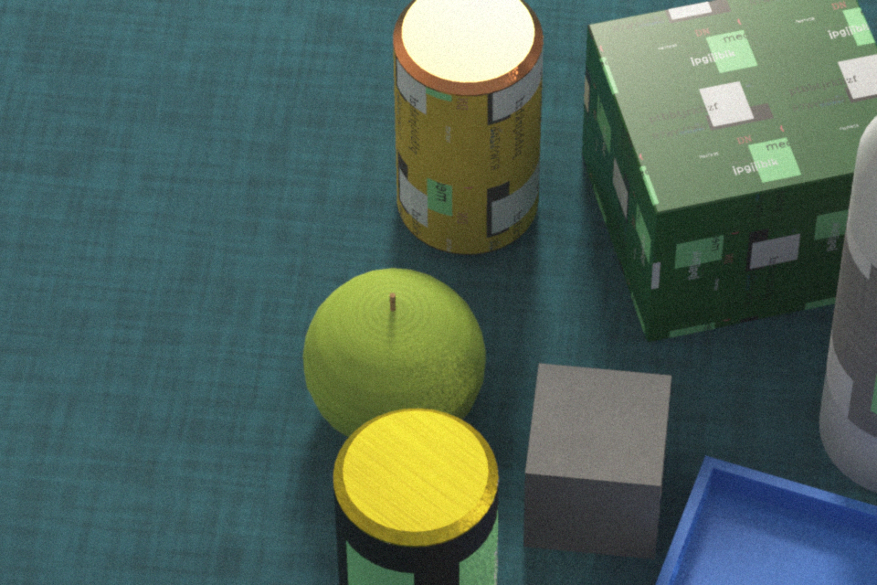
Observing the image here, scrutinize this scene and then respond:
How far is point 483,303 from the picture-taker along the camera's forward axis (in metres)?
1.586

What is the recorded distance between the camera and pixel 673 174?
59.41 inches

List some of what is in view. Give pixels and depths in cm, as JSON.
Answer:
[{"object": "cube", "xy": [596, 461], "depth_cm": 146.5}]

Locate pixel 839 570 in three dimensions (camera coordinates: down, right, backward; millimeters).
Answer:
(120, 173, -1495)

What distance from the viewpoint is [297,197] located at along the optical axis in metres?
1.624

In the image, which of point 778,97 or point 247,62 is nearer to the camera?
point 778,97

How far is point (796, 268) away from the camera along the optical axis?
1554mm

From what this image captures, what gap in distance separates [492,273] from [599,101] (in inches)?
3.75

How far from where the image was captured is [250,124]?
1651mm

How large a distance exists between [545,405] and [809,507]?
12.7 centimetres

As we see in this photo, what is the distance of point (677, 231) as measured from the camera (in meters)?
1.510

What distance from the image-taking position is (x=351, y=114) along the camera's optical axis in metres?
1.654

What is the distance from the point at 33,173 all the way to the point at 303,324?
0.514ft

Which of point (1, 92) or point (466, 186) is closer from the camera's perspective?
point (466, 186)

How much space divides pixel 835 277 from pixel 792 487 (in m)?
0.114

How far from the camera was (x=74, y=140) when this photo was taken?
1.646m

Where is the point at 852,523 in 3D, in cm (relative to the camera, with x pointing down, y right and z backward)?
(10.0, 18.0, -150.6)
